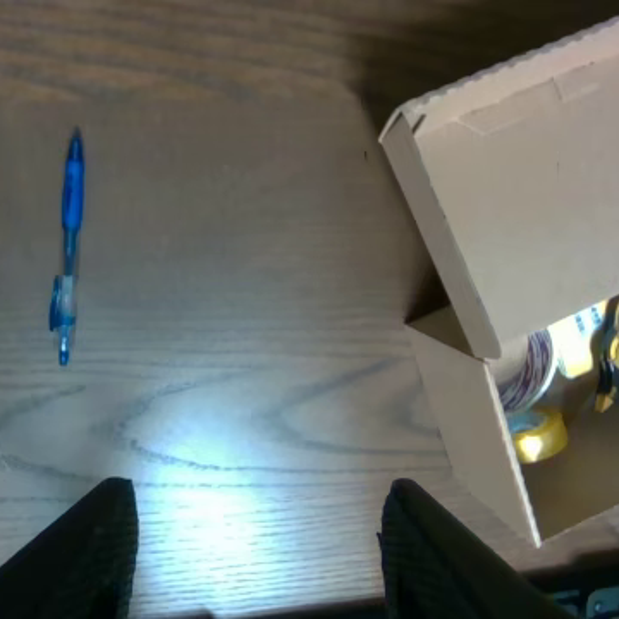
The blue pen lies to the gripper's left.
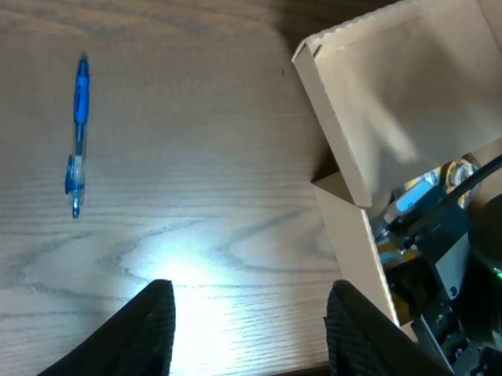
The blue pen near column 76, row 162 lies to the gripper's left.
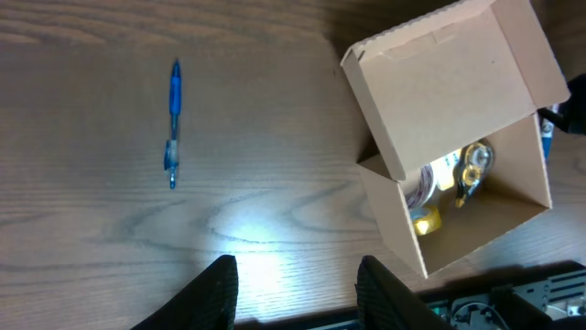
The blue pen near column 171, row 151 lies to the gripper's left.
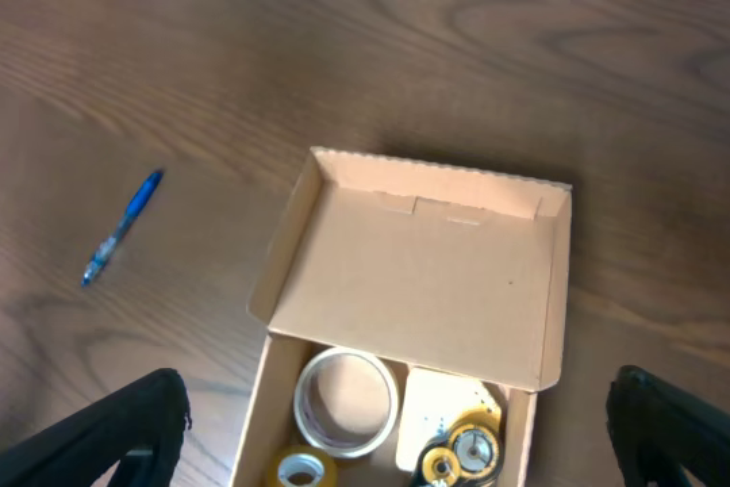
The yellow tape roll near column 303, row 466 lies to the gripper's left.
